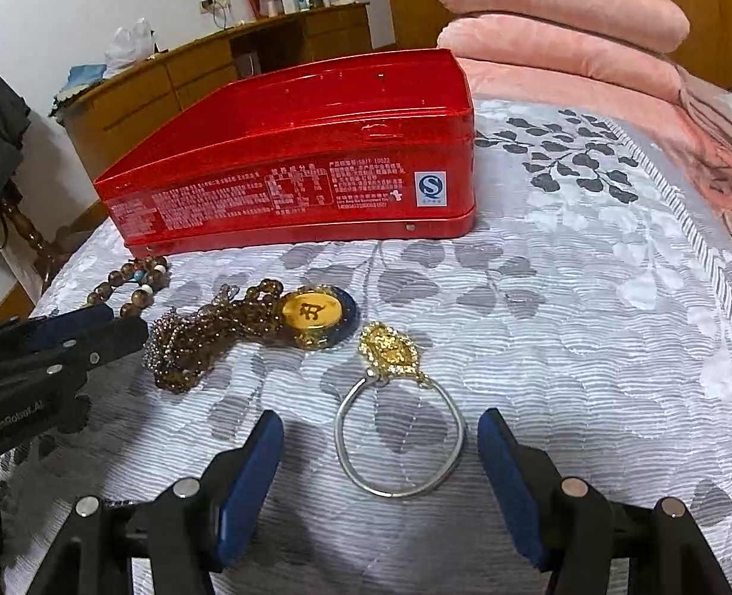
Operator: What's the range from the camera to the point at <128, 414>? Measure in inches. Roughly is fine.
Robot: Close to 6 inches.
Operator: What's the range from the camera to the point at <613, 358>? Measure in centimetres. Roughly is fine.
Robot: I'd estimate 12 centimetres.
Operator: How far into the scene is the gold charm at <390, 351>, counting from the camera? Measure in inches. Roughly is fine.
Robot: Around 5 inches.
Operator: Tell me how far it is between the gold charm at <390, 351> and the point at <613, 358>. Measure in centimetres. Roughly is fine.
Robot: Close to 9 centimetres.
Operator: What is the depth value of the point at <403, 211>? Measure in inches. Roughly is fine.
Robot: 7 inches, roughly.
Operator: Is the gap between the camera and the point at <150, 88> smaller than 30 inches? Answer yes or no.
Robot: no
